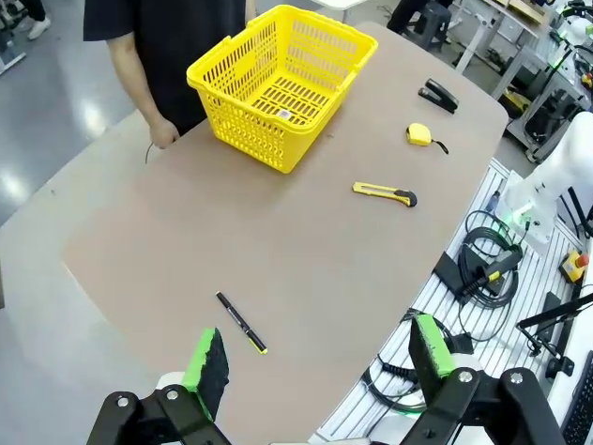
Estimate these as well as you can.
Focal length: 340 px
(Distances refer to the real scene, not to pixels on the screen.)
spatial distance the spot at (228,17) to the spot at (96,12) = 33 centimeters
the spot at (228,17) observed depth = 72 centimeters
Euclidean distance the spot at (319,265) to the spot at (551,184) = 70 centimeters
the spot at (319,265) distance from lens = 63 centimeters
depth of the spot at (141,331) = 53 centimeters
